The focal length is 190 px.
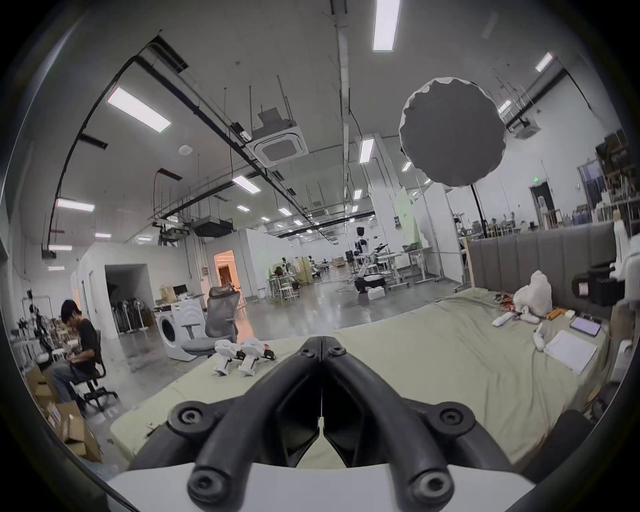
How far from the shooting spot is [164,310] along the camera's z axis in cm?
196.2

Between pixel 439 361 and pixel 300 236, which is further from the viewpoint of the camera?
pixel 300 236

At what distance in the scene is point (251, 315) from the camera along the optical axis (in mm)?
4736

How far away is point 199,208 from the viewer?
6523 mm

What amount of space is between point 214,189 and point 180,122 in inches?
90.27

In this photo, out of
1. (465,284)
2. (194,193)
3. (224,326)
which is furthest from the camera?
(194,193)

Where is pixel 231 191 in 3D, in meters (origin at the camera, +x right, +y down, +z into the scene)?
(-3.591, -2.612, 6.782)

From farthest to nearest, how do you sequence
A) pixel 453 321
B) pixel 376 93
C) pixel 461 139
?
pixel 376 93
pixel 461 139
pixel 453 321

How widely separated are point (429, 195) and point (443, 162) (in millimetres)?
2317

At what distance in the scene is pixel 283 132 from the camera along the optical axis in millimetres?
2842

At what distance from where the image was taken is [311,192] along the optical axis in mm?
8038

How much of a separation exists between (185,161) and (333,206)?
5.95 meters

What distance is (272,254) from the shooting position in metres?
7.49

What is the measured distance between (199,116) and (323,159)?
5290 millimetres

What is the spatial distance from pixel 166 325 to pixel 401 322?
2.95 meters

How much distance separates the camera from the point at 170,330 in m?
2.00

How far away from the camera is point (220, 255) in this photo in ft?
23.07

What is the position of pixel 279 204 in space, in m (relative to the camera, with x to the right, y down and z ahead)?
(-1.722, -2.167, 7.631)

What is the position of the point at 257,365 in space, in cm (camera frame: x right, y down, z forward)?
(-35.1, 60.2, 89.9)

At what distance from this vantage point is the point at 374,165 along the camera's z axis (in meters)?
6.21

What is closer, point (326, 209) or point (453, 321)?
point (453, 321)

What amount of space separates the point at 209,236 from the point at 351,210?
232.18 inches

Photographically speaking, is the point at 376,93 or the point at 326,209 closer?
the point at 376,93
